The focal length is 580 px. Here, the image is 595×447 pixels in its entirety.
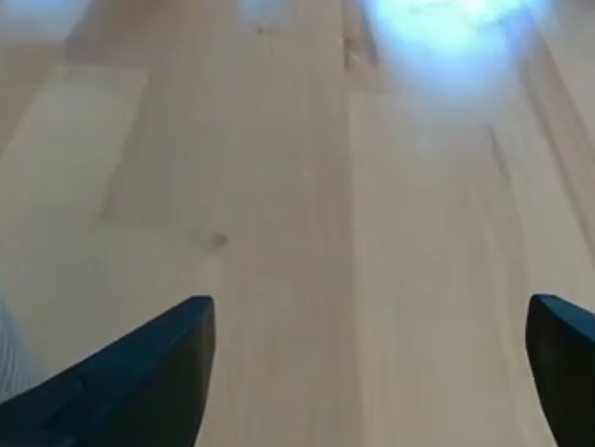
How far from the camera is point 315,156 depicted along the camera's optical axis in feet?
0.822

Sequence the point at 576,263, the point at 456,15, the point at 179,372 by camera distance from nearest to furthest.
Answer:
the point at 179,372 → the point at 576,263 → the point at 456,15

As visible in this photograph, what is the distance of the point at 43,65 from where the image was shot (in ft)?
0.910

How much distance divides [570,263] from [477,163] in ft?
0.199

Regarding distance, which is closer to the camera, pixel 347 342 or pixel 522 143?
pixel 347 342

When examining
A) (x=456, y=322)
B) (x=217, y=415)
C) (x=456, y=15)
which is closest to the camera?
(x=217, y=415)

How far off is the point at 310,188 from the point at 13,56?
0.533 feet

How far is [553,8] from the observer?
14.55 inches

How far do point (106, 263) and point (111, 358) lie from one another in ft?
0.428

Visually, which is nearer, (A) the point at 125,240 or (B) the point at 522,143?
(A) the point at 125,240

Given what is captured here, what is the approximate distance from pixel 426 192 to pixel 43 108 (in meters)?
0.170

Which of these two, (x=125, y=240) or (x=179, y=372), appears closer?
(x=179, y=372)

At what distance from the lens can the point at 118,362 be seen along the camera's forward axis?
7.9 centimetres

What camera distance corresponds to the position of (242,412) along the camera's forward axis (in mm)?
172

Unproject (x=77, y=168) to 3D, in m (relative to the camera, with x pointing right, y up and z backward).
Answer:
(-0.088, 0.022, -0.233)

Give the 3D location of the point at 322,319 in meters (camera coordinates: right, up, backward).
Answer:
(0.009, -0.032, -0.196)

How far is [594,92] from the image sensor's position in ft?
1.004

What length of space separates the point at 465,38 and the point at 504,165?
11.0 cm

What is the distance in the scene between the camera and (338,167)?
0.246 meters

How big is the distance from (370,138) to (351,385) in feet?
0.398

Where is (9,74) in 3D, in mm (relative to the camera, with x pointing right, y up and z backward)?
(-134, 70, -271)

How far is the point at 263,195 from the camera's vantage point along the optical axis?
9.13 inches

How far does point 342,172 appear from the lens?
0.245 metres
